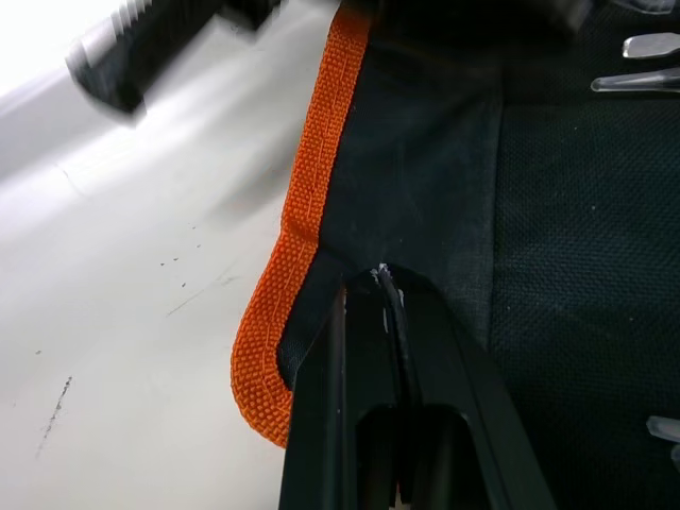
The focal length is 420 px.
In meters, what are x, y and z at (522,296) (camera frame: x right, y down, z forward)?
(0.040, 0.011, 0.091)

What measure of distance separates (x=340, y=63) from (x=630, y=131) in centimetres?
8.0

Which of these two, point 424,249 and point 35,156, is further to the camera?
point 35,156

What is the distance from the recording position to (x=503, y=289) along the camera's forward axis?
0.09 metres

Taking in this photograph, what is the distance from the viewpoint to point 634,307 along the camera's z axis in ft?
0.28

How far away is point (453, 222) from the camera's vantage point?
0.10 meters

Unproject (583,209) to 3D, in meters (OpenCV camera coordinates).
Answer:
(0.056, -0.009, 0.095)

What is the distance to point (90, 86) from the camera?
8.6cm

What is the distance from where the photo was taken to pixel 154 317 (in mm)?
120

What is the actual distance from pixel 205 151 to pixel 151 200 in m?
0.03

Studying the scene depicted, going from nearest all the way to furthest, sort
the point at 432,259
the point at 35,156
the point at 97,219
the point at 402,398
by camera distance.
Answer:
the point at 402,398
the point at 432,259
the point at 97,219
the point at 35,156

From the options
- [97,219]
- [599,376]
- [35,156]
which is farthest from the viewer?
[35,156]

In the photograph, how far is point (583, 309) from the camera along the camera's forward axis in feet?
0.28

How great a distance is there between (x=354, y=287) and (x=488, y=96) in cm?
7.1

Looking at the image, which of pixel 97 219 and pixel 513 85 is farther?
pixel 97 219

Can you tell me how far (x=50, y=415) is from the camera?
113 millimetres

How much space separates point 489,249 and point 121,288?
109 millimetres

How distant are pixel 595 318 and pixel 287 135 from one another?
0.337ft

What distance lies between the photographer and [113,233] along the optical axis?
5.63 inches

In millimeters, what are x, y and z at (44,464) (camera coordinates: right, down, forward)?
(-77, 57, 107)

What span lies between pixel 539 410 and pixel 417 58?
9.8cm

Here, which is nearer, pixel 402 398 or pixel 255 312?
pixel 402 398

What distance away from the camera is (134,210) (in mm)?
146
